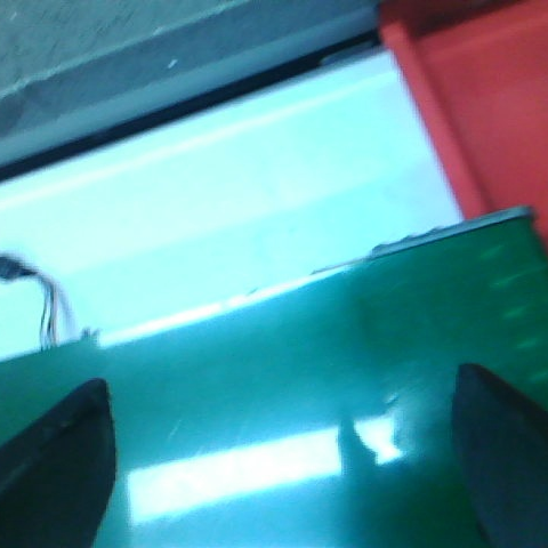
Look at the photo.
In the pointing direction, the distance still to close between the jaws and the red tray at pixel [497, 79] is 29 cm.
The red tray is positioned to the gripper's right.
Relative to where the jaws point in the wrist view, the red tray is 5 cm up.
